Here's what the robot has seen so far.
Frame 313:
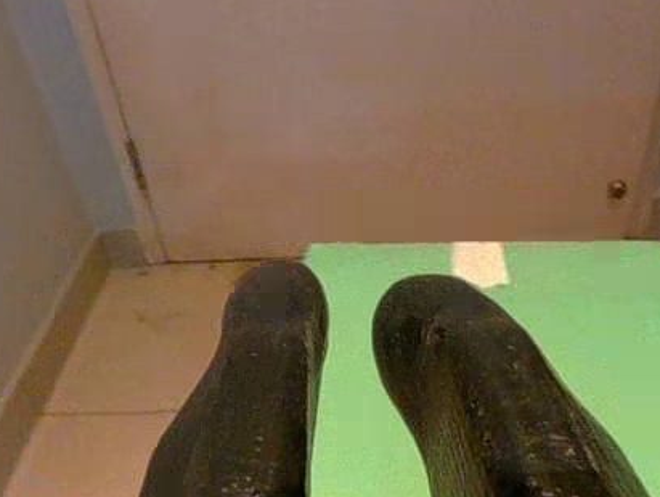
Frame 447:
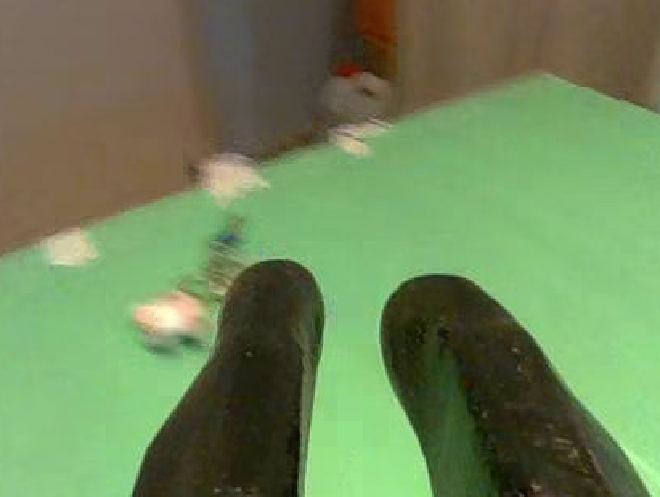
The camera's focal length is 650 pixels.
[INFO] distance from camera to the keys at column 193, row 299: 41 centimeters
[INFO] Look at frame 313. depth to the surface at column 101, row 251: 119 centimeters
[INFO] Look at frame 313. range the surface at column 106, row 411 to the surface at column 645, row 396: 85 centimeters
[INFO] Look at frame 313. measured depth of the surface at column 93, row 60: 101 centimeters
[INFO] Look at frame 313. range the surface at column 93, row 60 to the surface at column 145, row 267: 40 centimeters
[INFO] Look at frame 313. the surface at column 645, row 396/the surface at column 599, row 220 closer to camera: the surface at column 645, row 396
